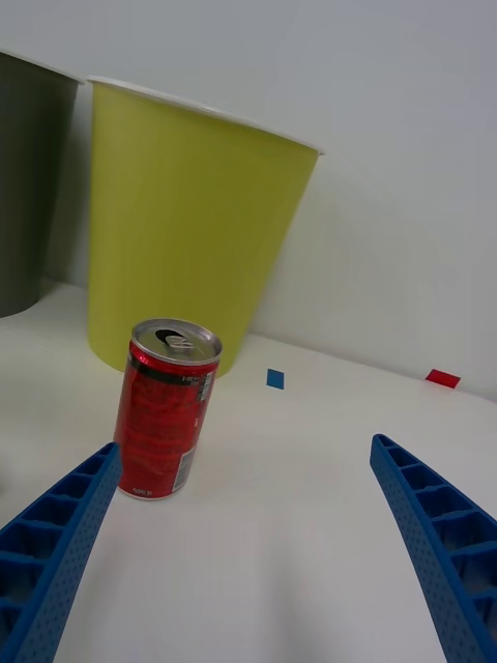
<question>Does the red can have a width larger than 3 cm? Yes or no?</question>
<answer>Yes</answer>
